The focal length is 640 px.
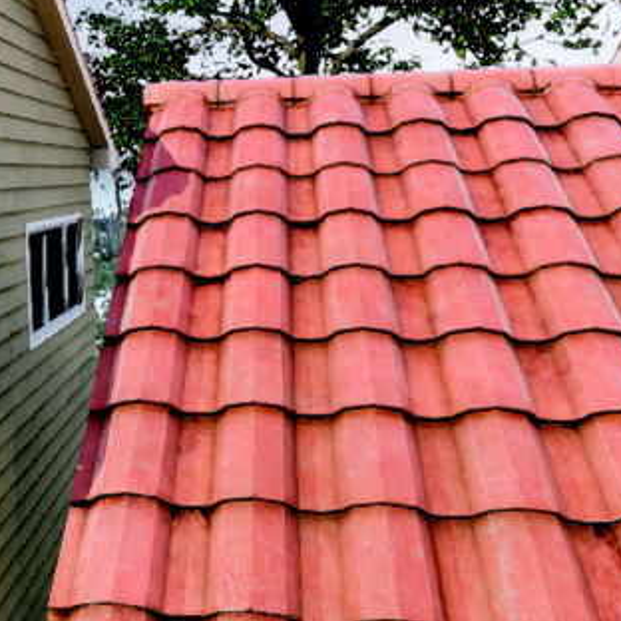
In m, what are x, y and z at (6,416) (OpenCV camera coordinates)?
(-3.05, 1.06, 6.22)

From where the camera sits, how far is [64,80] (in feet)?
24.4

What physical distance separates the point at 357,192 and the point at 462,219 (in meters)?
0.62

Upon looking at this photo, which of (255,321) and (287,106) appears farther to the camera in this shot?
(287,106)

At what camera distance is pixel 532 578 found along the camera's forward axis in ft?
9.24

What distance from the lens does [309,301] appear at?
11.8 feet

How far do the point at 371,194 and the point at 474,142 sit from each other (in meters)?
0.91

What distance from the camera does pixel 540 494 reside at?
3.00 m

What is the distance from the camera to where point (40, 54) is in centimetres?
660

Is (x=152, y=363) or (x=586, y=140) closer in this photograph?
(x=152, y=363)

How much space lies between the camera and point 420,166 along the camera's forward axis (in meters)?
4.13

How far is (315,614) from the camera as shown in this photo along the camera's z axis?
2.76m

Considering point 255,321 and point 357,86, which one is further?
point 357,86

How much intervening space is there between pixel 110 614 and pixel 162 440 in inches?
28.3

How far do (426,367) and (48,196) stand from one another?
5.44 m

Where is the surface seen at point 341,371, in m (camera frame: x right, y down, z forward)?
(0.13, 0.27, 3.29)

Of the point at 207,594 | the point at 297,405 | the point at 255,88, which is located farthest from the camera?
the point at 255,88

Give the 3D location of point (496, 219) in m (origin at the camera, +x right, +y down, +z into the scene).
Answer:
(1.07, -0.57, 3.98)

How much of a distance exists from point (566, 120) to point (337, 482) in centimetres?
294

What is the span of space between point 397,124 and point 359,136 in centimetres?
29

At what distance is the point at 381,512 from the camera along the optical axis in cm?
292

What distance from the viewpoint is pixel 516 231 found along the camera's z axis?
3900 mm

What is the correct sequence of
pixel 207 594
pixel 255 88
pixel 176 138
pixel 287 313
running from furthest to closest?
pixel 255 88 > pixel 176 138 > pixel 287 313 > pixel 207 594
